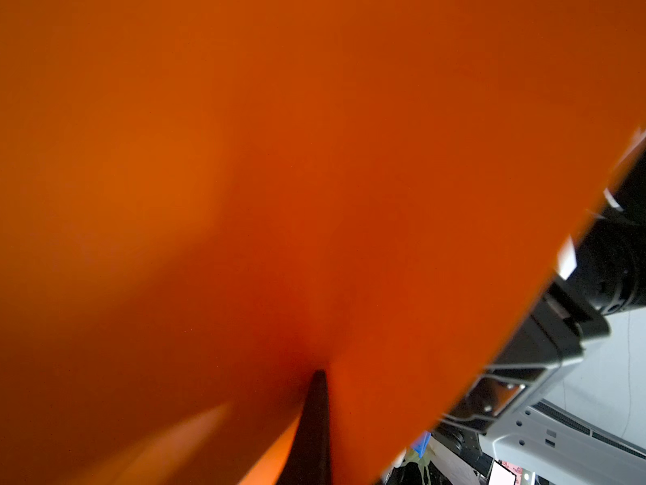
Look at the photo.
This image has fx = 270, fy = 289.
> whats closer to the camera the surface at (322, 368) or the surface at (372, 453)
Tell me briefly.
The surface at (372, 453), I think.
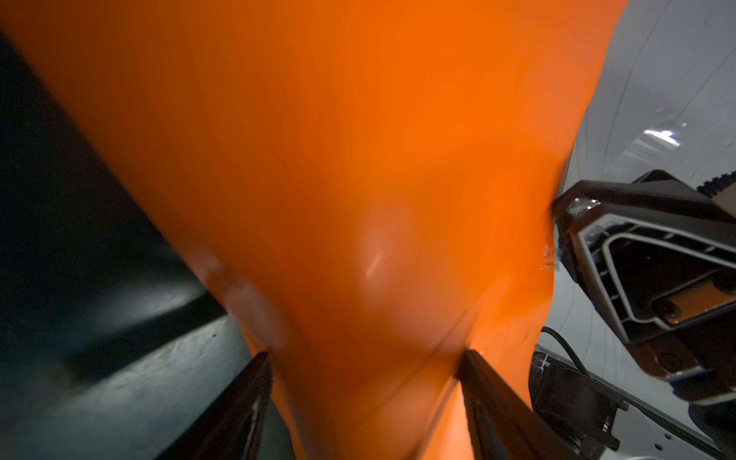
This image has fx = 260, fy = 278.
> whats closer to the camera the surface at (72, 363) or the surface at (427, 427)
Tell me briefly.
The surface at (72, 363), I think.
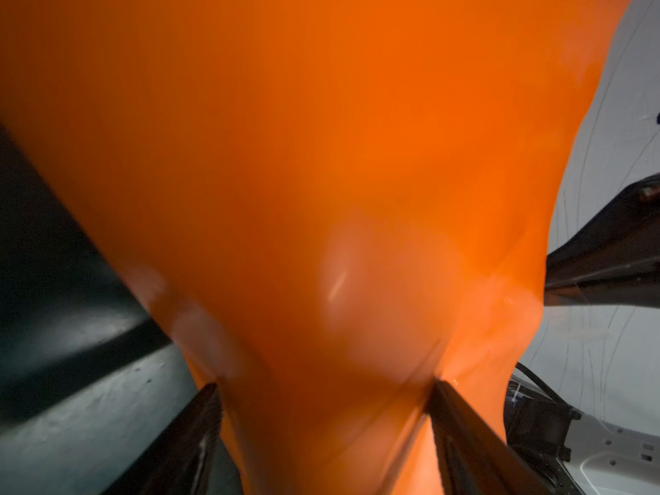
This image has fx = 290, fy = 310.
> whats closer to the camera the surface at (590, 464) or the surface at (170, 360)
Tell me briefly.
The surface at (170, 360), I think.
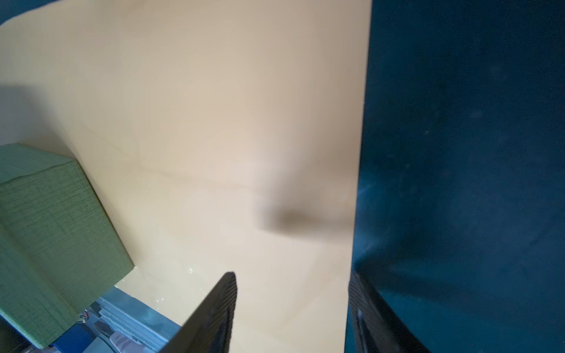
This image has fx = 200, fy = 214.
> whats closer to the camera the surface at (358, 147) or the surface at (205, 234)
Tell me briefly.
The surface at (358, 147), I think.
